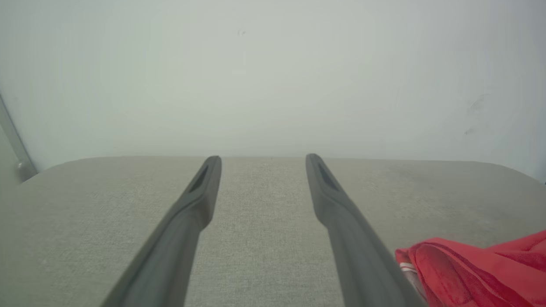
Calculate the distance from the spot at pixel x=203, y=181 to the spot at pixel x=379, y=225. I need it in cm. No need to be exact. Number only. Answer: 29
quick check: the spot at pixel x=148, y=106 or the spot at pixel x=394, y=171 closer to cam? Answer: spot at pixel x=394, y=171
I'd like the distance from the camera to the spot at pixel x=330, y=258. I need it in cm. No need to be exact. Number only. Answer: 25
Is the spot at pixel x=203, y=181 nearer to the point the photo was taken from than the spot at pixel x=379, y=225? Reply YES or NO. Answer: YES
